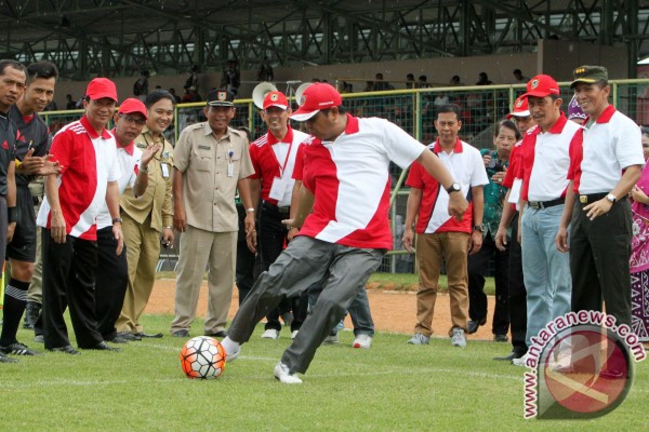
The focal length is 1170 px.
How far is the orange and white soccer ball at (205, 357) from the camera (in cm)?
800.0
